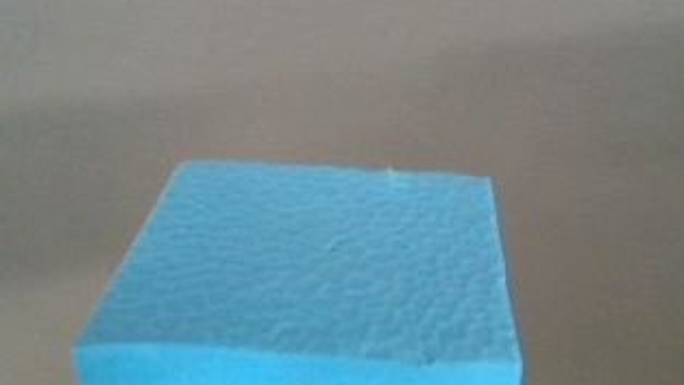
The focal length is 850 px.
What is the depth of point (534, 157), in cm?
39.1
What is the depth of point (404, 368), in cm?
10.6
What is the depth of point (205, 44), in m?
0.369
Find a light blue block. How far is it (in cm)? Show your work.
Position in the image: (301, 353)
Edges: (77, 377), (519, 377)
Size in the image = 519 - 77 = 442 px
Actual size ≈ 5.7 cm
Distance from the camera = focal length * actual size / size in the image = 850 * 5.7 / 442 = 11.0 cm
